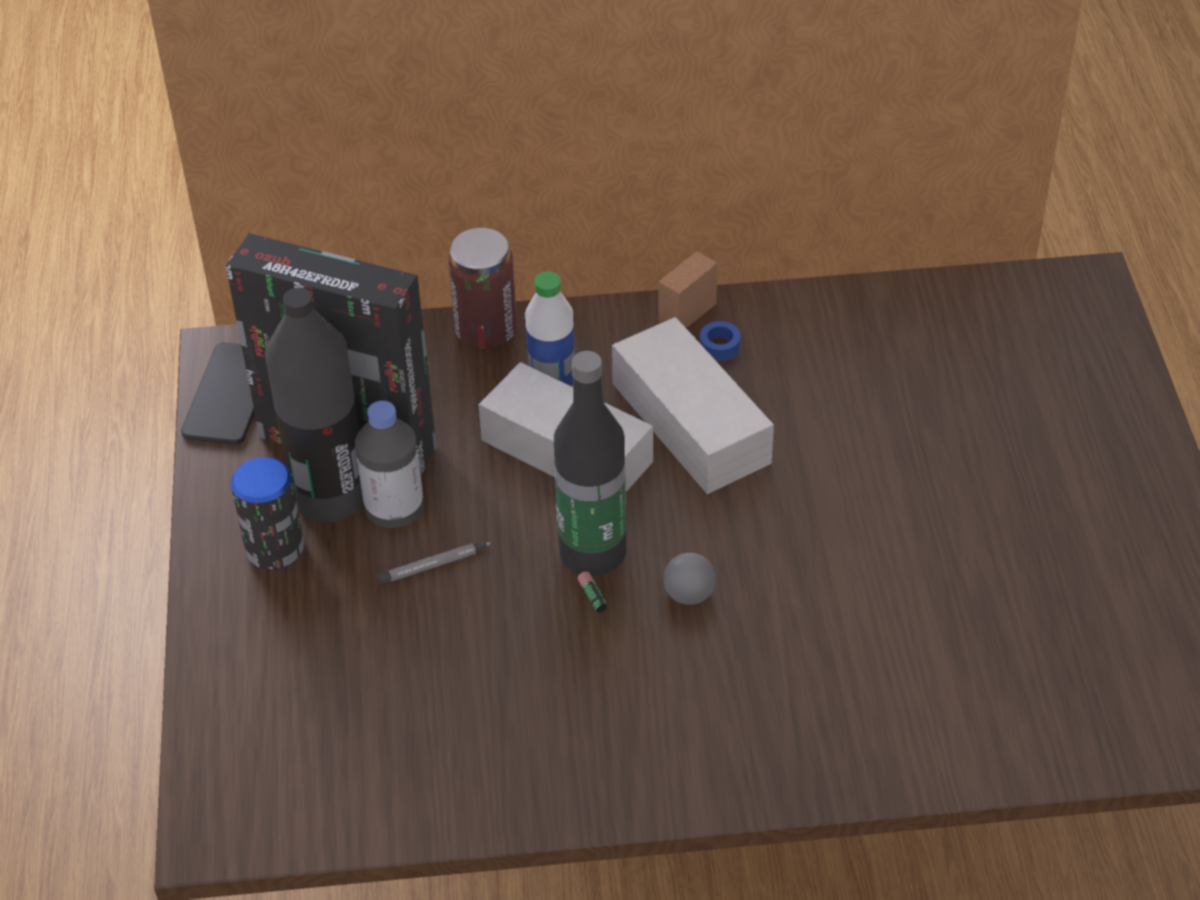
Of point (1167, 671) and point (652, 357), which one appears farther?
point (652, 357)

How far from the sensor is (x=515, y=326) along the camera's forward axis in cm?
265.0

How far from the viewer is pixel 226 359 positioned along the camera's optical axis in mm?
2630

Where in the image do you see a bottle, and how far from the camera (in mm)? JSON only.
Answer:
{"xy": [389, 468], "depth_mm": 2379}

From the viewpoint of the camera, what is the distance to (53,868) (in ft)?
9.737

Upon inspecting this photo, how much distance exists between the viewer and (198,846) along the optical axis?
7.132ft

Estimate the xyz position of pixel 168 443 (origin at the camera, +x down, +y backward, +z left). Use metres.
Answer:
(-0.011, -3.502, 0.701)

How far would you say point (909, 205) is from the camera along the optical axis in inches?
121.97

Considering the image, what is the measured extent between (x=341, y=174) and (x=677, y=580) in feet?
3.011

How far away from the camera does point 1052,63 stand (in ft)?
9.621

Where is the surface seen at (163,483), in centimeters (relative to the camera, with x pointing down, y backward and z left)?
(5.4, -344.3, 69.7)

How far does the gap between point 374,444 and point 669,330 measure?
0.408 meters

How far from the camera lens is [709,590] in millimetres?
2344

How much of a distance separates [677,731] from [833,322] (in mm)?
643

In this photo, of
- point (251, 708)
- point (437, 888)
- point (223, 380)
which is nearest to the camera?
point (251, 708)

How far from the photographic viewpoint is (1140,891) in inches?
114.66

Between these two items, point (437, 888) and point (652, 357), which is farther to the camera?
point (437, 888)

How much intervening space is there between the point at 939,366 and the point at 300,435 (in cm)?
78.6
